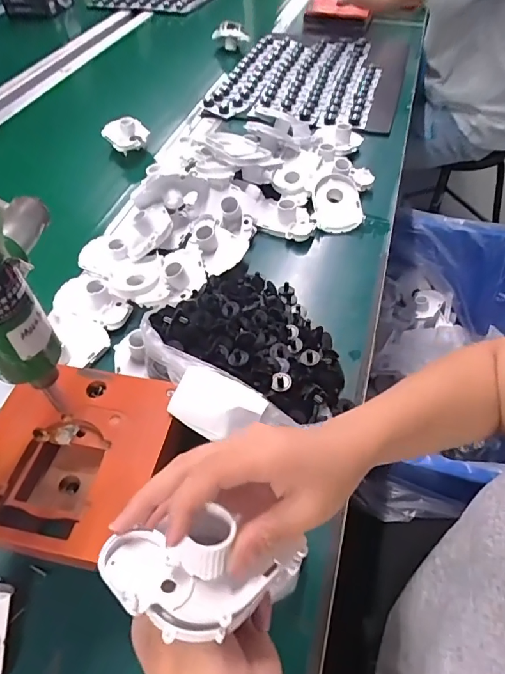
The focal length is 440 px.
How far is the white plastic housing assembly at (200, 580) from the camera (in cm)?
22.7
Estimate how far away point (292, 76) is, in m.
0.951
